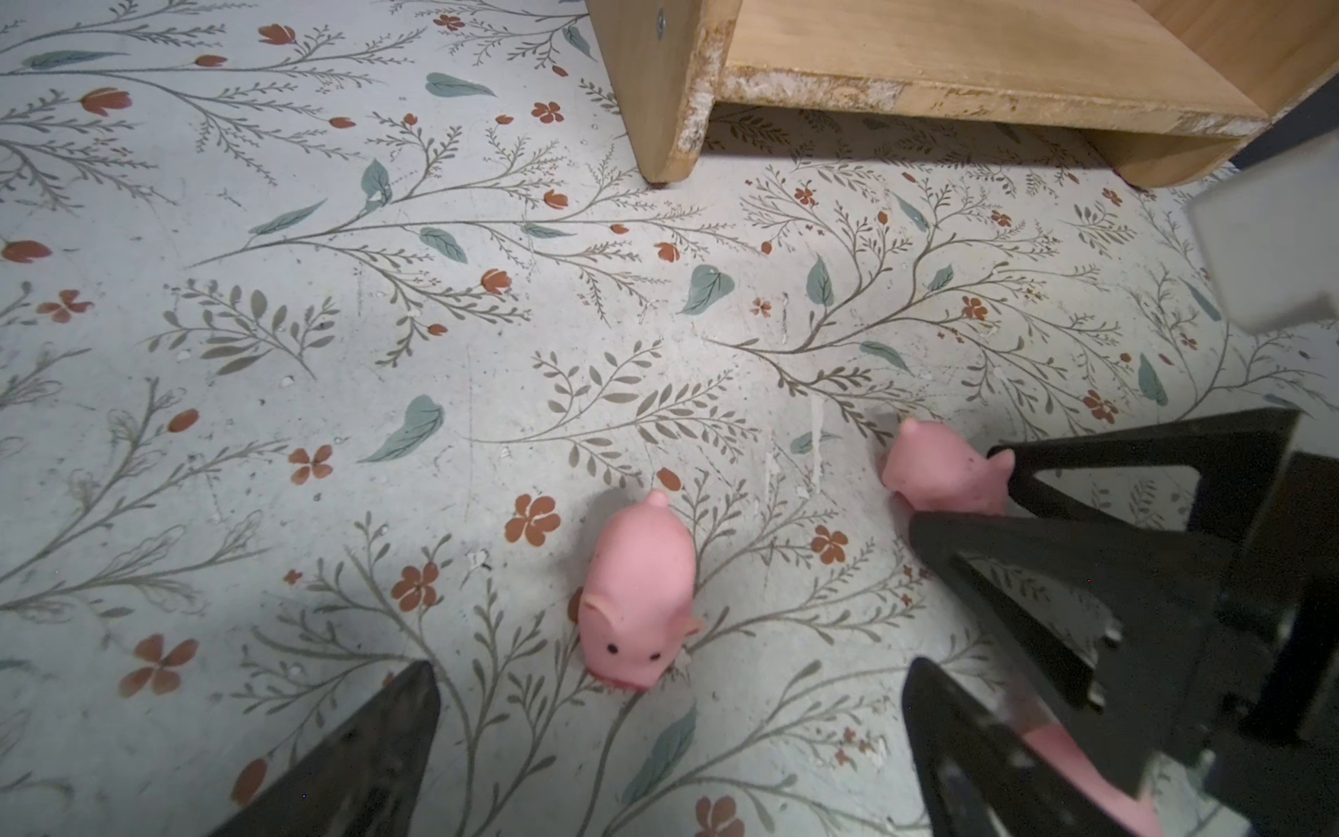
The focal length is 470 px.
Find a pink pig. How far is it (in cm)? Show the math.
Location: (634, 620)
Edges: (582, 598), (694, 584)
Size in pixels = sqrt((694 - 582)^2 + (598 - 584)^2) = 113 px
Actual size: about 3.1 cm
Depth = focal length * actual size / size in pixels = 470 * 3.1 / 113 = 12.9 cm
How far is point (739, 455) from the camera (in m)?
0.179
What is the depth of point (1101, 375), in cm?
24.9
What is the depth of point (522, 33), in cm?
26.7
